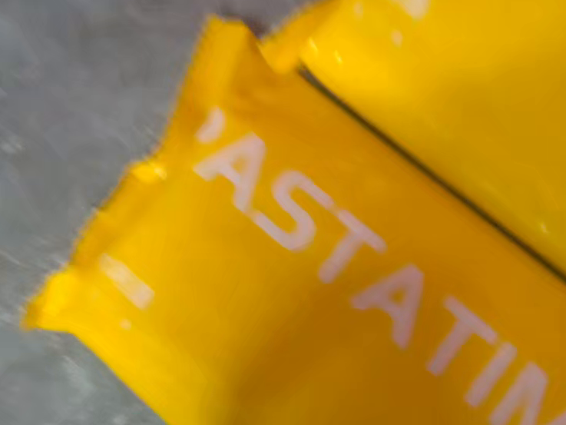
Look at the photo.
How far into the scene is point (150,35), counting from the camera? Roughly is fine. approx. 16 cm
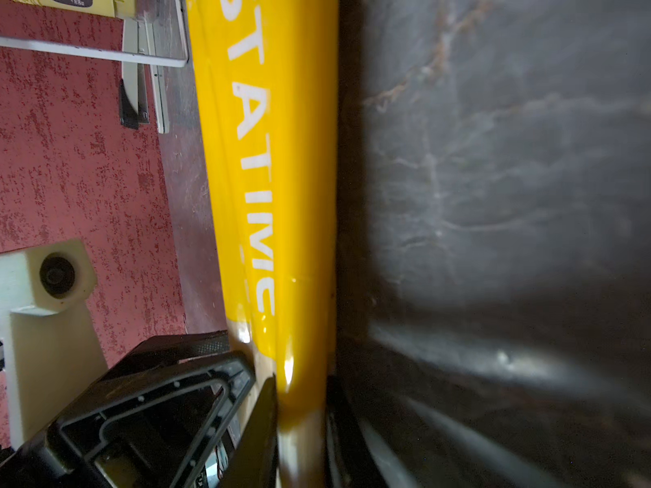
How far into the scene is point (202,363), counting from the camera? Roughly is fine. approx. 12 cm
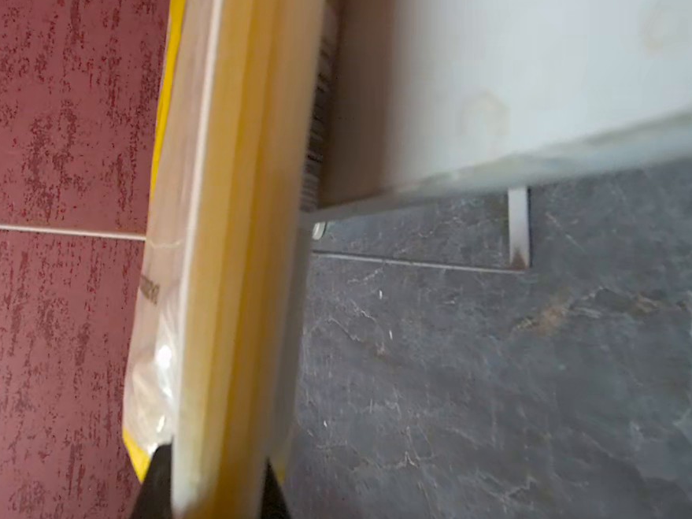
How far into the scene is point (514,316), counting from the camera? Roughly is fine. approx. 31 cm
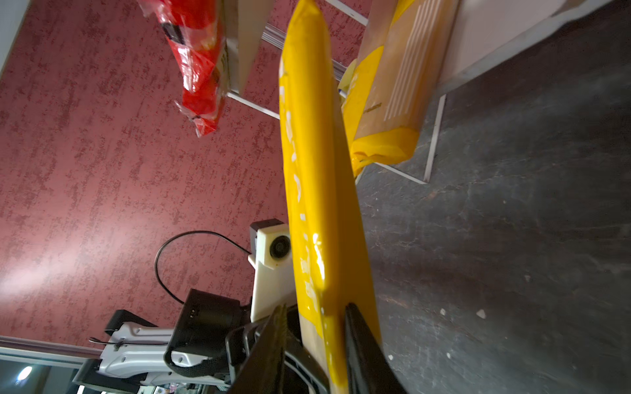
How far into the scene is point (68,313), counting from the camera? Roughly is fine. approx. 61 cm
